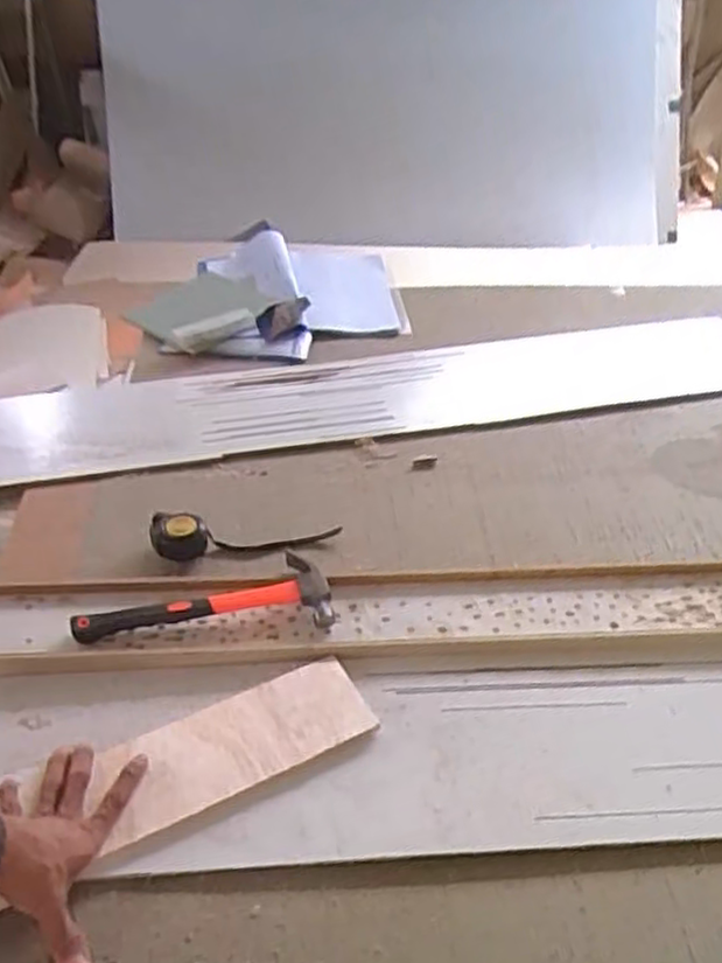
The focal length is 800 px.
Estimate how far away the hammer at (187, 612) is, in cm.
86.7
